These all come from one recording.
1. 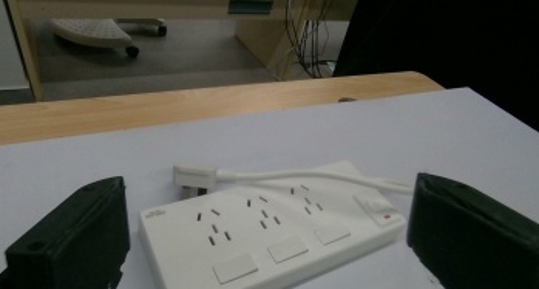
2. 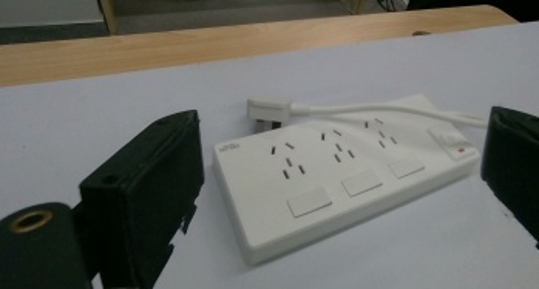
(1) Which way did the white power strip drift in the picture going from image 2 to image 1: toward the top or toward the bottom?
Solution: Toward the bottom
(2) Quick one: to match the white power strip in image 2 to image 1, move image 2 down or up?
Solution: Down
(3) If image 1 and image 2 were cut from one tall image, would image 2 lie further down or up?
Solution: Down
